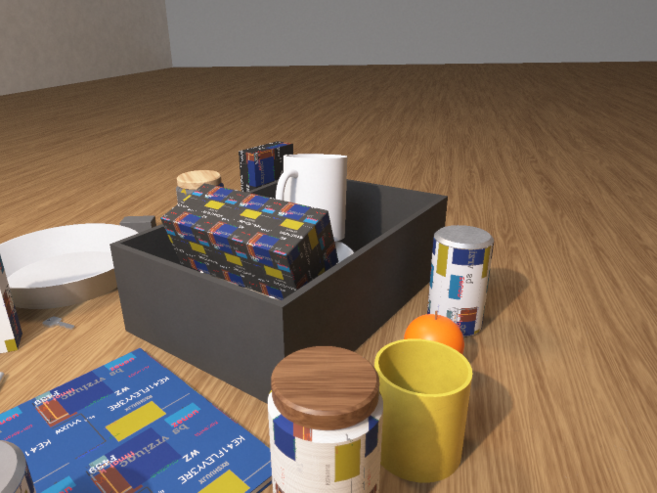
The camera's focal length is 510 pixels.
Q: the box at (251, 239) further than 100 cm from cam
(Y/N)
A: N.
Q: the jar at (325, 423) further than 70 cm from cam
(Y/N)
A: N.
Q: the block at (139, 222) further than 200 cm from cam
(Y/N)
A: N.
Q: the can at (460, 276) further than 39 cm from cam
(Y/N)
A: Y.
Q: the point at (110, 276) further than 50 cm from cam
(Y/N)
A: Y.
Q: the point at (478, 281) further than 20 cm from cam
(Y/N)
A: Y.
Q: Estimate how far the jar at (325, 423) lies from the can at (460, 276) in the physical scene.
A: 33.0 cm.
